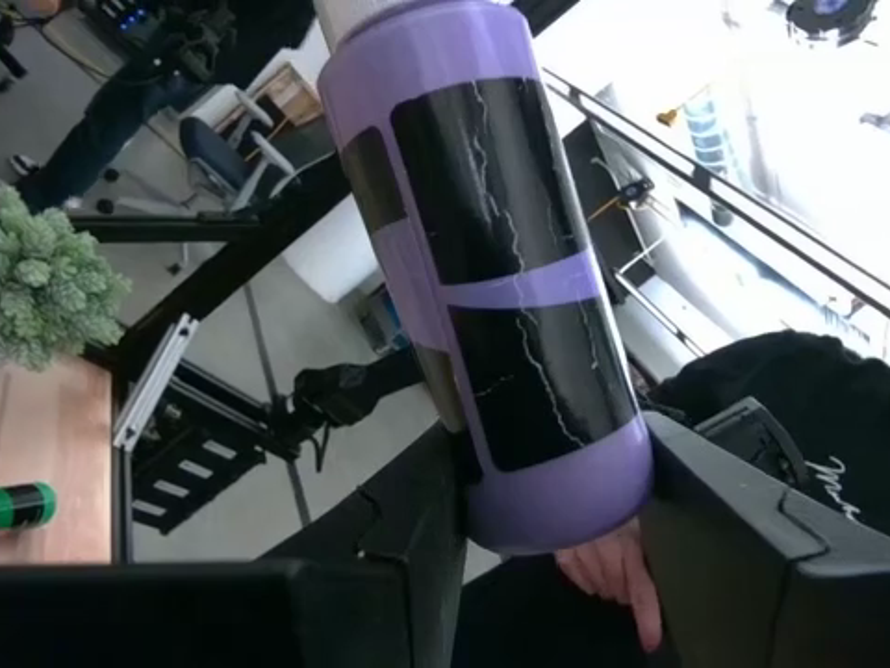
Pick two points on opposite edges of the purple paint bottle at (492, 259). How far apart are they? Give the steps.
Actual size ~ 3.1 cm
Edge pixels: (390, 290), (587, 232)
Size in pixels = sqrt((587 - 390)**2 + (290 - 232)**2) = 205 px
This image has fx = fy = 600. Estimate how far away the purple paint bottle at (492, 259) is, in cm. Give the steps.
Distance = focal length * actual size / size in pixels = 600 * 3.1 / 205 = 9.1 cm
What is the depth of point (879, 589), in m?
0.046
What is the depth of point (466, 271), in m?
0.085
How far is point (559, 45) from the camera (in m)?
3.762
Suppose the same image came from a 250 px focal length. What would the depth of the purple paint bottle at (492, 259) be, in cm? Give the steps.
Distance = focal length * actual size / size in pixels = 250 * 3.1 / 205 = 3.8 cm
